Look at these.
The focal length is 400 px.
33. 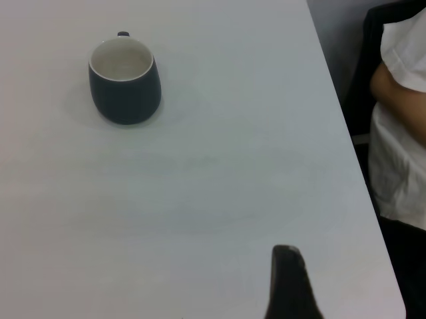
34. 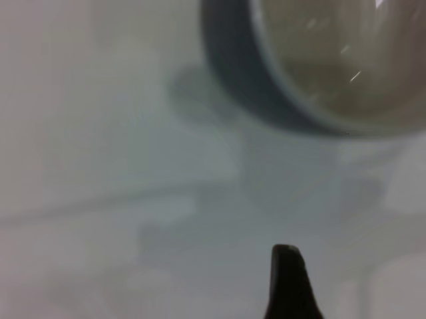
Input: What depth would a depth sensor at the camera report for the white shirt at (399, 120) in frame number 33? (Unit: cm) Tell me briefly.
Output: Around 71.1 cm.
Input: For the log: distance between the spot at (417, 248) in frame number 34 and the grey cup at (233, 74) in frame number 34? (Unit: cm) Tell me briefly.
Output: Around 14.6 cm.
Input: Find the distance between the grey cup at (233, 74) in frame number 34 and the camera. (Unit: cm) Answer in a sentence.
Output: The grey cup at (233, 74) in frame number 34 sits about 19.9 cm away.
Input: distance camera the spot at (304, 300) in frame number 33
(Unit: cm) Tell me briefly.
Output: Looks like 9.5 cm.
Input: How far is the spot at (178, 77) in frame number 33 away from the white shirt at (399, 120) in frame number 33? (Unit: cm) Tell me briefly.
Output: Estimated: 39.2 cm.
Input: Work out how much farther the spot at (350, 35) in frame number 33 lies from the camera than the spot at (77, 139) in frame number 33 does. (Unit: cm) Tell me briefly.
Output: Something like 33.3 cm.
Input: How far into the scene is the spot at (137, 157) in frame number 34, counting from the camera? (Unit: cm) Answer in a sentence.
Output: I'd say 20.5 cm.
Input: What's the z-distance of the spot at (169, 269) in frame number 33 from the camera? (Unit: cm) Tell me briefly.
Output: Estimated at 47.1 cm.
